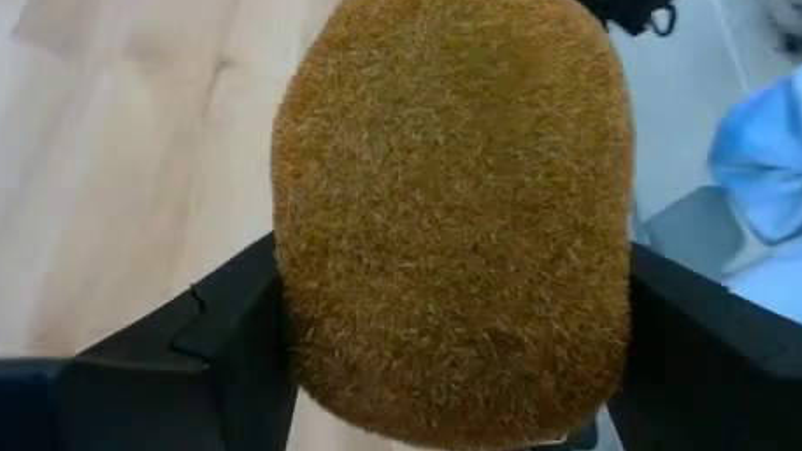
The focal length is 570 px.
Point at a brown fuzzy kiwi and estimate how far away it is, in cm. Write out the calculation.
Location: (451, 157)
Edges: (274, 211), (625, 211)
Size in pixels = 625 - 274 = 351 px
Real size ≈ 4.6 cm
Distance = focal length * real size / size in pixels = 570 * 4.6 / 351 = 7.5 cm
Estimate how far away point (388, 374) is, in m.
0.074
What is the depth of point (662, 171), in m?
2.464
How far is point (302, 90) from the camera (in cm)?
7.6
